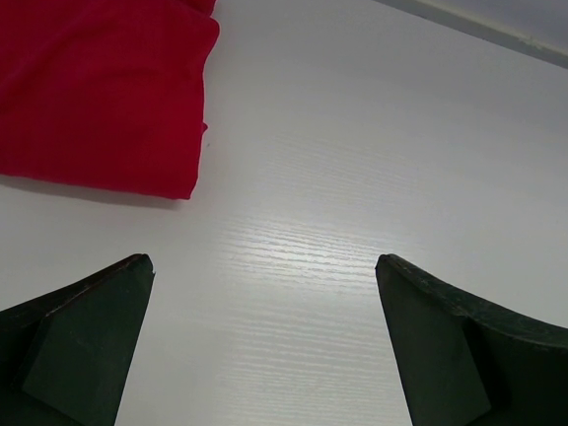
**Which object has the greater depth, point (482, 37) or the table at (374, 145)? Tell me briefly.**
Point (482, 37) sits farther back.

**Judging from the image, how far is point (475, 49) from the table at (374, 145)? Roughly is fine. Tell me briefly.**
roughly 18 cm

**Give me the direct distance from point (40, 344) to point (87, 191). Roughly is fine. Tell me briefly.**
Approximately 21 cm.

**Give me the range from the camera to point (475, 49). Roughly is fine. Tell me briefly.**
It's 41 cm away.

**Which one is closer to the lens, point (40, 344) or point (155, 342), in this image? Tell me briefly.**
The nearer one is point (40, 344).

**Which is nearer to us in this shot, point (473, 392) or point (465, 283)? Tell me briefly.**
Point (473, 392) is in front.

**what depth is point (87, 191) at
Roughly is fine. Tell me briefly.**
26 cm.

